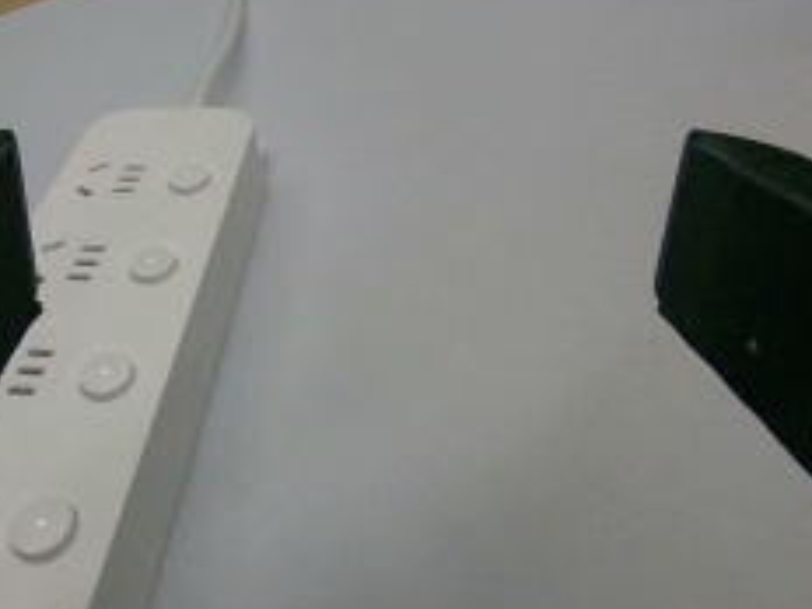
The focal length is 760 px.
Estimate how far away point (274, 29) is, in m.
0.424
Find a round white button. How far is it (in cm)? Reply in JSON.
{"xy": [43, 526], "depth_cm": 17.0}
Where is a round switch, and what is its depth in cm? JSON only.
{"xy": [155, 264], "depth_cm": 23.5}
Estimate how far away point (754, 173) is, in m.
0.082
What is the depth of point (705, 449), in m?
0.198
